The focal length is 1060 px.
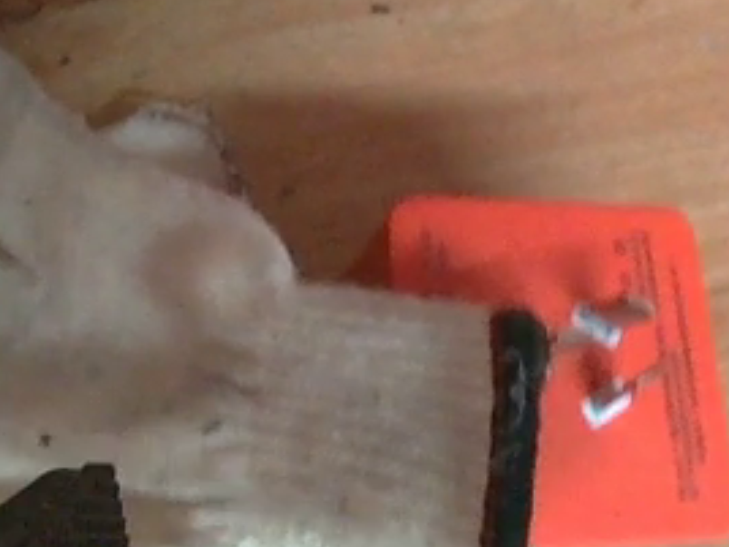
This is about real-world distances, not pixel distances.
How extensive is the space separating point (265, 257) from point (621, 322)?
0.06 metres

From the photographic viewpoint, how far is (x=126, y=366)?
0.19 metres

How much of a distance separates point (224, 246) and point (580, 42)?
0.13 m

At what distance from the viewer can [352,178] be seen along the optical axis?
9.84 inches

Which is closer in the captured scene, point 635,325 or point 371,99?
point 635,325

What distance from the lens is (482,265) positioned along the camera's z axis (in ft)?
0.60

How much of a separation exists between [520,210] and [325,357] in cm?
4.5

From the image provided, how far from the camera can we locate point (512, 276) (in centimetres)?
18.3

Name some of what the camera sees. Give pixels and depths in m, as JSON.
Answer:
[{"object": "red block", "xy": [686, 458], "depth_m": 0.182}]

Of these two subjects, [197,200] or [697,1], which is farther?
[697,1]

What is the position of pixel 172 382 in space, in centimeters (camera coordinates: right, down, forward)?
(-3.2, 1.8, 18.6)

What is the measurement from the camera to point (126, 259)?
193mm

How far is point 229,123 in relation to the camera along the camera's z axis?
0.25 metres

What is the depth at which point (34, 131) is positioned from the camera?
202 millimetres

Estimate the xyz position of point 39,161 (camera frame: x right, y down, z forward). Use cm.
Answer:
(-6.0, -2.1, 20.0)

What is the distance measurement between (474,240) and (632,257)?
30mm

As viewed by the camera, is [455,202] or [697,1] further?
[697,1]

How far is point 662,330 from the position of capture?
0.615ft
